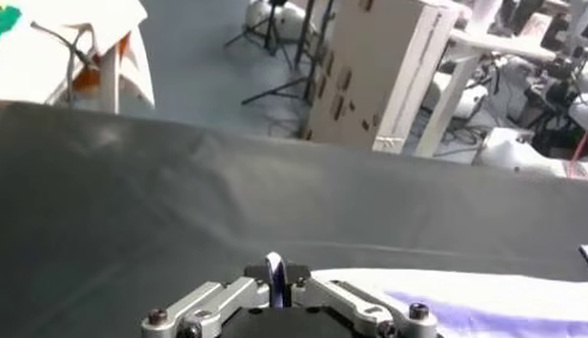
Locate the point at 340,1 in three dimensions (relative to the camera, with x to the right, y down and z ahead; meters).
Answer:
(0.193, -0.705, 1.695)

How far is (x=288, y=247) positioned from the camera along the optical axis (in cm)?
32.5

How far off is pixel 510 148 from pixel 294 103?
125.3 centimetres

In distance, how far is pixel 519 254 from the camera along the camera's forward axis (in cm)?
39.6

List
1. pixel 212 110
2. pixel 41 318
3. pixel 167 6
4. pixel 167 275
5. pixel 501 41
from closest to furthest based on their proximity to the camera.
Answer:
pixel 41 318 < pixel 167 275 < pixel 501 41 < pixel 212 110 < pixel 167 6

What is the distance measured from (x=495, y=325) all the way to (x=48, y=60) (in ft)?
1.903

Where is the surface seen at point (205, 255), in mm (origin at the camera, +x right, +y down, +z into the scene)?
(-69, 67, 296)

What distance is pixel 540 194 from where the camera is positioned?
50.7cm

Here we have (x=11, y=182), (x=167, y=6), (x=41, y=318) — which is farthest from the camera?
(x=167, y=6)

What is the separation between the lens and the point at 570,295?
1.083ft

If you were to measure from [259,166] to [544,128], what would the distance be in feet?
7.307

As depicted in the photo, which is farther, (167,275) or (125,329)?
(167,275)

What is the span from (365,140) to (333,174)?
995 mm

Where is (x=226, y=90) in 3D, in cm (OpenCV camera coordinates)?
(-44.0, -50.6, 253.2)

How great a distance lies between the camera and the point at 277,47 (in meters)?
3.446

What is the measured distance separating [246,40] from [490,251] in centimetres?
337.0

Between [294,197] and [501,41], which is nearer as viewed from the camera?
[294,197]

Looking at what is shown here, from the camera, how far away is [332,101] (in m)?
1.742

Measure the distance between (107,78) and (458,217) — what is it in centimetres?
83.7

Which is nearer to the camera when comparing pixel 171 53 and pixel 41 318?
pixel 41 318

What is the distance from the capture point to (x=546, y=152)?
2.086 m

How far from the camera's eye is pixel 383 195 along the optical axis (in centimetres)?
42.1

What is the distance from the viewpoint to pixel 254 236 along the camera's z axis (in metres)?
0.326
